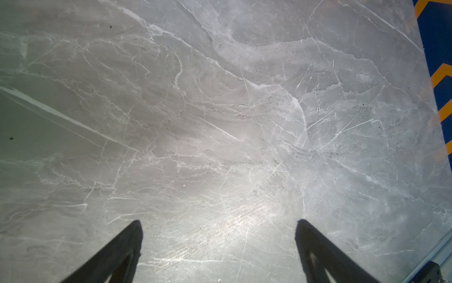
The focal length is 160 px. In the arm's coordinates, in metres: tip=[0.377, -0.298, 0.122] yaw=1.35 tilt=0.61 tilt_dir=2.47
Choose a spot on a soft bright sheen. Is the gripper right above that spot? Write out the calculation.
Soft bright sheen: at (244, 220)
Spot straight below the gripper: (193, 189)
Error right in the picture: about 0.069 m
Error up in the picture: about -0.044 m
Picture right, in the arm's axes = (cos(yaw), sin(yaw)) = (cos(1.35), sin(1.35)) = (0.219, 0.976)
Picture up, in the arm's axes = (-sin(yaw), cos(yaw)) = (-0.976, 0.219)
Move = error right * picture right + error up * picture up = 0.069 * (0.219, 0.976) + (-0.044) * (-0.976, 0.219) = (0.058, 0.058) m
New position = tip + move = (0.377, -0.298) + (0.058, 0.058) = (0.435, -0.240) m
Distance to move = sqrt(0.058^2 + 0.058^2) = 0.082 m
Lined up (within 0.02 m)? 0.082 >= 0.02, so no
